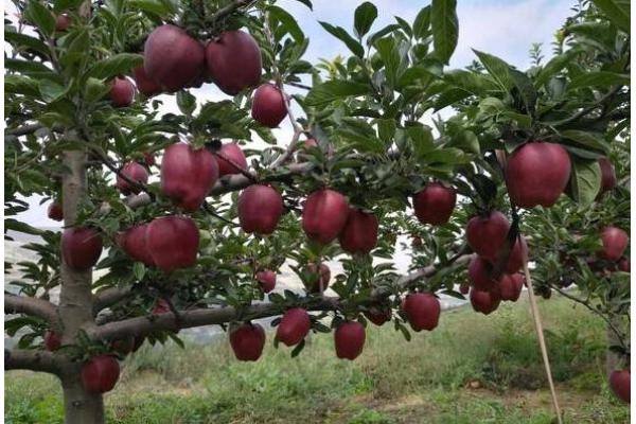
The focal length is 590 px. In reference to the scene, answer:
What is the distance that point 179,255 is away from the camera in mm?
1055

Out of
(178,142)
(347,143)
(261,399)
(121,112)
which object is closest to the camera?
(178,142)

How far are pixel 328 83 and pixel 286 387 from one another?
3.97m

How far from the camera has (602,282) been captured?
1896mm

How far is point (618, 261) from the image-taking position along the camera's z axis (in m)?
2.02

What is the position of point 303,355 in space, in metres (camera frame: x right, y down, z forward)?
(-0.14, 1.36, 5.64)

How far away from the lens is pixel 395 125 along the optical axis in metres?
0.89

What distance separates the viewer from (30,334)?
2.08 meters

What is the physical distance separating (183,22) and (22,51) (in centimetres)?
96

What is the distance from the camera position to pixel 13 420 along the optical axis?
3779mm

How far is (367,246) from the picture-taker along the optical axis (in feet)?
3.33

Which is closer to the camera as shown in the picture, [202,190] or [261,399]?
[202,190]

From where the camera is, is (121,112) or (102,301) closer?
(121,112)

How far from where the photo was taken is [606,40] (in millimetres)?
817

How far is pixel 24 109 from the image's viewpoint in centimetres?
171

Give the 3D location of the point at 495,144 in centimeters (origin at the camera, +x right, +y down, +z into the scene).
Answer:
(25, -10, 85)

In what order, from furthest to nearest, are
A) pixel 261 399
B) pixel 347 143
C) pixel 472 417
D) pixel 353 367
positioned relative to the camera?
pixel 353 367, pixel 261 399, pixel 472 417, pixel 347 143

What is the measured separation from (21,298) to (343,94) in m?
1.32

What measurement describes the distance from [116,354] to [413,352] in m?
3.92

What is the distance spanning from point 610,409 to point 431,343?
2240mm

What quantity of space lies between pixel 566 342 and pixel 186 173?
487cm

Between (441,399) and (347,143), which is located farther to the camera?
(441,399)

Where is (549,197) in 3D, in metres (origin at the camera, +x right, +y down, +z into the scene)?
(0.30, -0.02, 0.77)
